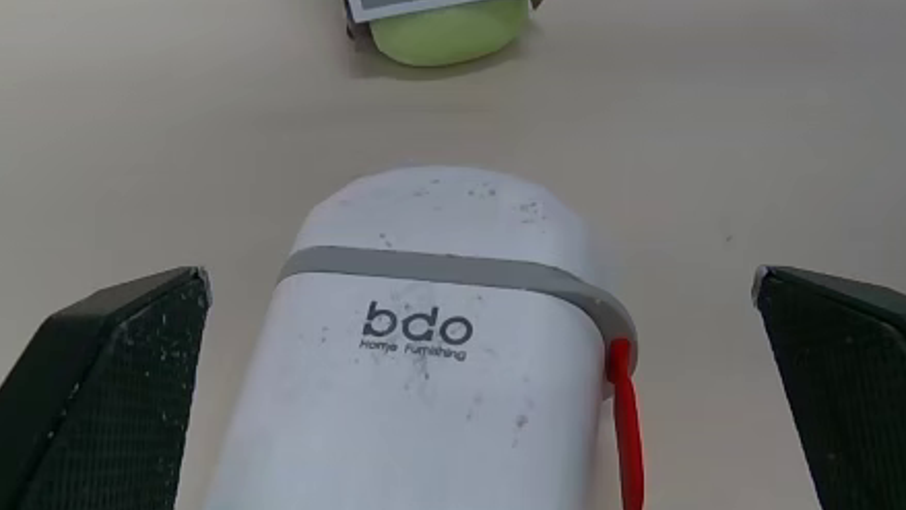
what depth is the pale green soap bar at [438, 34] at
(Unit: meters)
0.251
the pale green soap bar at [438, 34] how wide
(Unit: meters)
0.017
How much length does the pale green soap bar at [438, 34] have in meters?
0.047
